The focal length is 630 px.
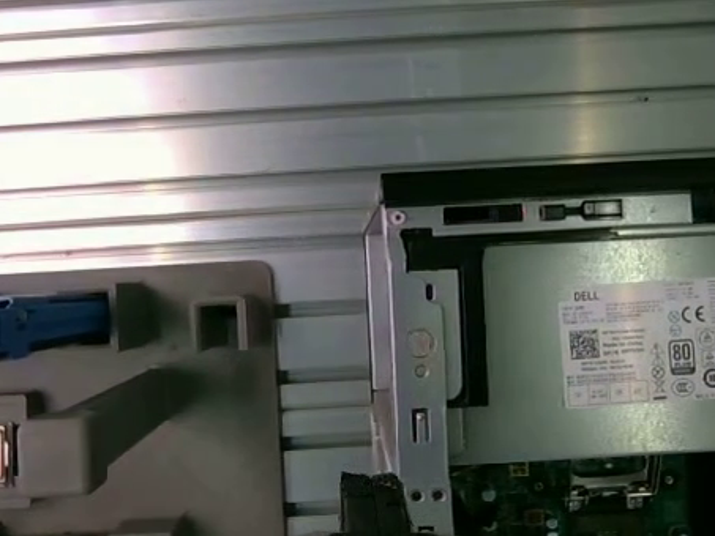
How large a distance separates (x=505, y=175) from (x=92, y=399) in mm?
198

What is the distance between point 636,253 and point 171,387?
0.265 meters

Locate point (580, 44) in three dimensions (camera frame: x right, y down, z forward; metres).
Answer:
(0.136, -0.137, 0.382)

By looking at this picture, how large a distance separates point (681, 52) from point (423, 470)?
1.051ft

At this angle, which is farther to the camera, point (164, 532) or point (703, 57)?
point (703, 57)

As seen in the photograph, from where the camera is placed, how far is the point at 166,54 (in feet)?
1.233

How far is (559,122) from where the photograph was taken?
1.251ft

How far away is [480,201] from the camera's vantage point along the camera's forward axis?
210mm

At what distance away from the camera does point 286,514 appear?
1.224ft

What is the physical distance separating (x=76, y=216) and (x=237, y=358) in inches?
5.19

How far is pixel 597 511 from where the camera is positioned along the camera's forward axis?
1.176 ft

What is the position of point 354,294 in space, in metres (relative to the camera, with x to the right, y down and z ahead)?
(-0.002, 0.015, 0.376)

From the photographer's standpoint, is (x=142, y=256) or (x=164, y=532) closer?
(x=164, y=532)

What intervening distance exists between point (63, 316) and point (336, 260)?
0.157m

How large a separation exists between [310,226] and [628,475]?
0.231 meters

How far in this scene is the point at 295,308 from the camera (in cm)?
37.6

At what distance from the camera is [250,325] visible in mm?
337

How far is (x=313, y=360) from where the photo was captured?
375 mm

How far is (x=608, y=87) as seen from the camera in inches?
15.05

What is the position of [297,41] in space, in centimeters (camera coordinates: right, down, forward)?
(-3.7, -13.9, 37.8)
